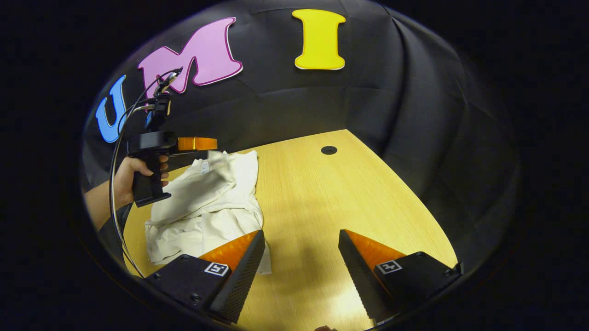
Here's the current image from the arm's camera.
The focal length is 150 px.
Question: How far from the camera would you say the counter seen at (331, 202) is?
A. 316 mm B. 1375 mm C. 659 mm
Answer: A

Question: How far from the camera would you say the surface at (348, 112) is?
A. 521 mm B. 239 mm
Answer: A

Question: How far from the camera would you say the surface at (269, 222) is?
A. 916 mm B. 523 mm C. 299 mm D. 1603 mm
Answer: C

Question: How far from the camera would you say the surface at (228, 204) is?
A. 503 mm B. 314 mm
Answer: B

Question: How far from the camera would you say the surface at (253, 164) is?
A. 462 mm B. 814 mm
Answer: A

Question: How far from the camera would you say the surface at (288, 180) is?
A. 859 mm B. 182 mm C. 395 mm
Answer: C

